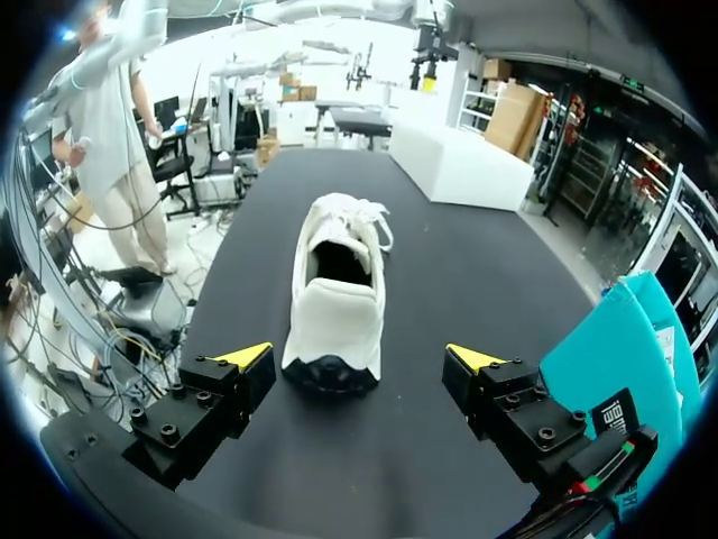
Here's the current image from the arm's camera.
Question: How much farther away does the spot at column 440, row 96 sit than the spot at column 355, row 189? Answer in a sentence.
Answer: Relative to the spot at column 355, row 189, the spot at column 440, row 96 is further back by 3164 millimeters.

Question: How much farther away does the spot at column 278, row 106 sit than the spot at column 469, row 334? Answer in a sentence.
Answer: Relative to the spot at column 469, row 334, the spot at column 278, row 106 is further back by 3082 millimeters.

Question: How much farther away does the spot at column 422, row 331 sit than the spot at column 332, row 449? Answer in a sentence.
Answer: Relative to the spot at column 332, row 449, the spot at column 422, row 331 is further back by 101 millimeters.

Question: For the log: distance between the spot at column 469, row 334 and the spot at column 422, row 331? Answer in a sentence.
Answer: The spot at column 422, row 331 lies at a distance from the spot at column 469, row 334 of about 61 millimeters.

Question: Tell me the distance from the viewpoint to the spot at column 549, row 211. Answer in a sentence.
Answer: The estimated depth of the spot at column 549, row 211 from the camera is 2716 millimeters.

Question: Any idea how far the spot at column 355, row 189 is from the spot at column 332, row 449? Answer in a sentence.
Answer: The actual distance between the spot at column 355, row 189 and the spot at column 332, row 449 is close to 477 millimeters.

